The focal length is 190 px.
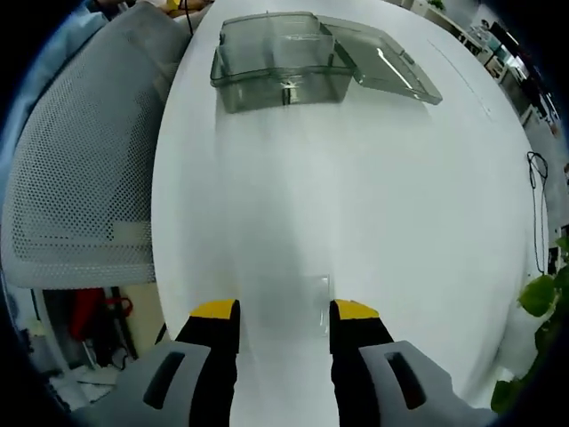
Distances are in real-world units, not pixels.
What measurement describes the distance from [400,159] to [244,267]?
159 mm

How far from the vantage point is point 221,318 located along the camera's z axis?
3.22 inches

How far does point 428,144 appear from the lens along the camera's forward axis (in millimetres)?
144

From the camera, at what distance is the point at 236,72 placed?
154mm

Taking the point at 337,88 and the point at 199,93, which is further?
the point at 199,93

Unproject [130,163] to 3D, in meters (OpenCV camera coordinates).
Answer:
(-0.174, -0.061, 0.151)

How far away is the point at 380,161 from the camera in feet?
0.46

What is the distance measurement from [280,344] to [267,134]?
168mm

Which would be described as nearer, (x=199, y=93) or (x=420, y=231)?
(x=420, y=231)

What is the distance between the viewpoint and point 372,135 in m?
0.14

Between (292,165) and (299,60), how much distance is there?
144 millimetres

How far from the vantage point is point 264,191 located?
138 millimetres

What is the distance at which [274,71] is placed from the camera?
0.345 feet

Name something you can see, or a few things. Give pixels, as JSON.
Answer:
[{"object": "mesh chair", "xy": [81, 178]}, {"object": "box", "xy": [280, 67]}]

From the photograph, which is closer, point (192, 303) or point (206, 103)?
point (192, 303)

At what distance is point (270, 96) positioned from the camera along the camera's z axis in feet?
0.44

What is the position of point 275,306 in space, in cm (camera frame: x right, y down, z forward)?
(-0.7, 6.4, 12.4)

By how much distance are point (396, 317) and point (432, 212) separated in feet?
0.32
